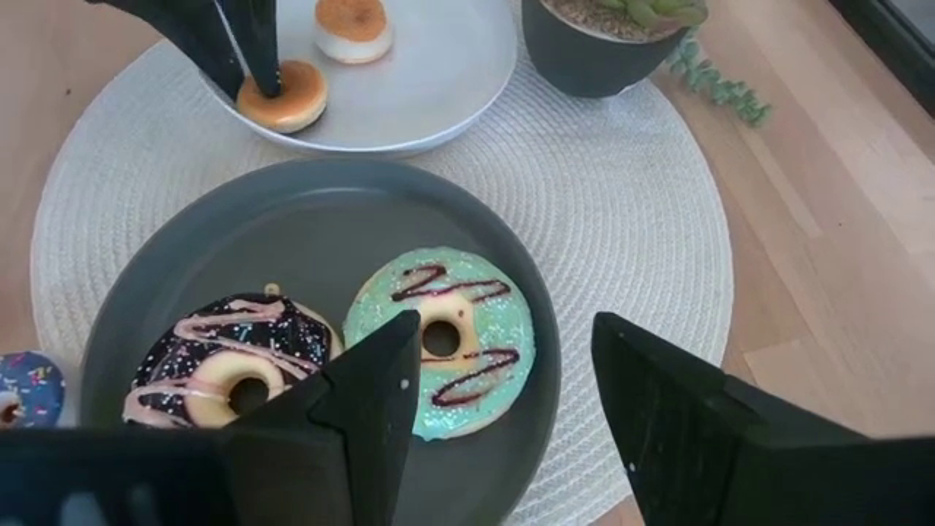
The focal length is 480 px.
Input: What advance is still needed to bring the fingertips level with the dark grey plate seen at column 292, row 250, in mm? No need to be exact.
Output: 126 mm more.
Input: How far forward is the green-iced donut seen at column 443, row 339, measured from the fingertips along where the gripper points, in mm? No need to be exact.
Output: Looks like 89 mm.
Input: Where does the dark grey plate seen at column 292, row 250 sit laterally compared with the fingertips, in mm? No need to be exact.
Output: Best guess: 97 mm left.
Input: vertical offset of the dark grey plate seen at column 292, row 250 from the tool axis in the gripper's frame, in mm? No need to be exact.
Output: The up/down offset of the dark grey plate seen at column 292, row 250 from the tool axis, in the gripper's frame, is 22 mm down.
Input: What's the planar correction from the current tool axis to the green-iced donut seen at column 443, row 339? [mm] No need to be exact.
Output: It's 21 mm left and 51 mm down in the gripper's frame.
